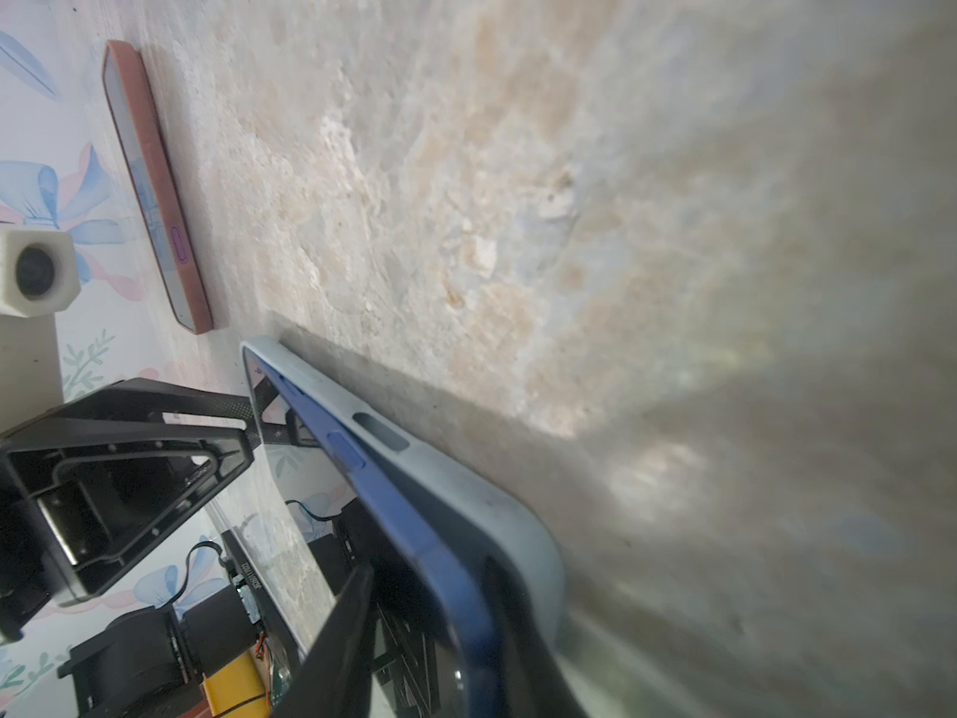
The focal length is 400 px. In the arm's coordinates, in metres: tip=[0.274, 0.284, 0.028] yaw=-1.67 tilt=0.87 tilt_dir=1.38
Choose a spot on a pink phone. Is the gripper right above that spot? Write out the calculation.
Pink phone: pixel (125, 78)
Going straight down, the gripper lands at: (471, 550)
Offset right in the image ≈ -0.235 m
Offset up in the image ≈ 0.128 m
Image right, in the arm's axes = (cos(yaw), sin(yaw)) = (cos(-1.67), sin(-1.67)) = (-0.099, -0.995)
Image up, in the arm's axes = (-sin(yaw), cos(yaw)) = (0.995, -0.099)
Move = offset right * image right + offset up * image up = -0.235 * (-0.099, -0.995) + 0.128 * (0.995, -0.099) = (0.151, 0.221) m
New position = tip + move = (0.274, 0.284) + (0.151, 0.221) = (0.425, 0.505) m
Length of the move = sqrt(0.151^2 + 0.221^2) = 0.268 m
Lined up (within 0.02 m)? 0.268 >= 0.02, so no
